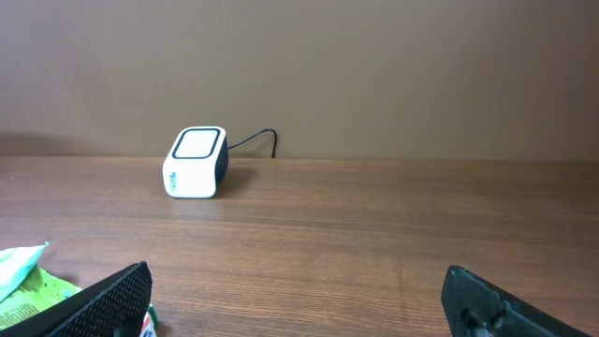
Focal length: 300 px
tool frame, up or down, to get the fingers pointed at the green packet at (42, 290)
Move the gripper down.
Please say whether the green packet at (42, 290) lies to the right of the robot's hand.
No
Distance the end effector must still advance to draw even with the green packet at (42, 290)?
Something like 15.5 cm.
